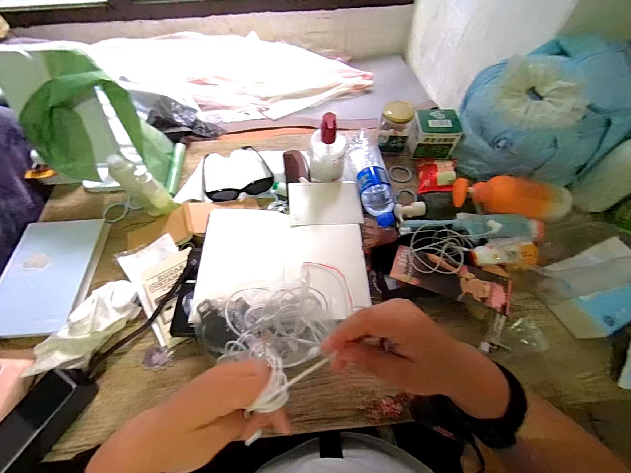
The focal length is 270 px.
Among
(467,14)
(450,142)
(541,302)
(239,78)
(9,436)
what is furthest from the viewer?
(239,78)

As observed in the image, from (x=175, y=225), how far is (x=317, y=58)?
0.894 m

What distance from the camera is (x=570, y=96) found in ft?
1.483

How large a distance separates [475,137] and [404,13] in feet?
2.841

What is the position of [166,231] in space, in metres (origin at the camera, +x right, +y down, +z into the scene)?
(-0.277, -0.010, 0.498)

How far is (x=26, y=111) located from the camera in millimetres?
424

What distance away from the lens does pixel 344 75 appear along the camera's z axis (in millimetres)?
1026

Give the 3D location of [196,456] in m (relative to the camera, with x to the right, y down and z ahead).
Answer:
(-0.097, 0.179, 0.218)

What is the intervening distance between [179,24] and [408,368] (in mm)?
1358

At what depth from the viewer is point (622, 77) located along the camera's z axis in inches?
19.54

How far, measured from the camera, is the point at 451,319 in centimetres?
42.1

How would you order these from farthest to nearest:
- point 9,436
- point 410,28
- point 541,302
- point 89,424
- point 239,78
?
point 410,28 > point 239,78 > point 541,302 > point 89,424 > point 9,436

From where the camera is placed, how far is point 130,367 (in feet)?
1.352

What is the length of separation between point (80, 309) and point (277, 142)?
0.498 m

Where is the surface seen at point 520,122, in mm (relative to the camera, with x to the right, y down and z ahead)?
(341, -190, 445)

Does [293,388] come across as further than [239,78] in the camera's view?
No

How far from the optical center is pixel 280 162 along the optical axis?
579 millimetres

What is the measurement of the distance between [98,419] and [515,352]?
0.639 meters

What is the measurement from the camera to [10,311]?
446mm

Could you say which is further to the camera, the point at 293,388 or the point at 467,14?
the point at 467,14

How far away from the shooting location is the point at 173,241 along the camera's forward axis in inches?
19.17

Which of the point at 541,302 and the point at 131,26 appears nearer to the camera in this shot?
the point at 541,302

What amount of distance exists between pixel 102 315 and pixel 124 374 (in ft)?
0.318
